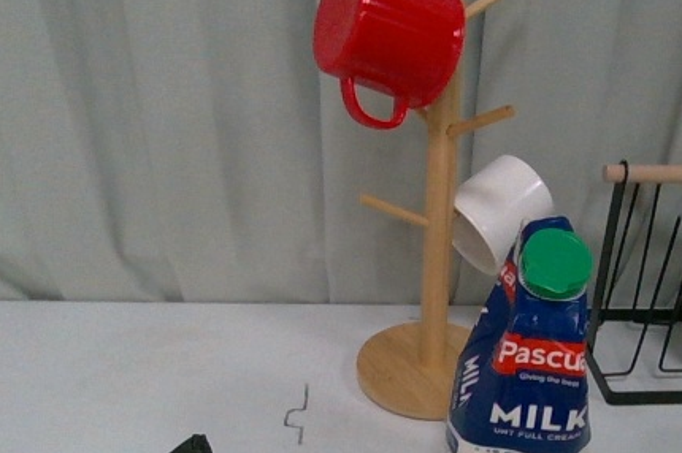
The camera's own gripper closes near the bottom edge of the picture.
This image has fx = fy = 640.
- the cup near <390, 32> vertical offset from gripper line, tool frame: Up: 1.1 inches
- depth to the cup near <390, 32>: 14.1 inches
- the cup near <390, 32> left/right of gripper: Left
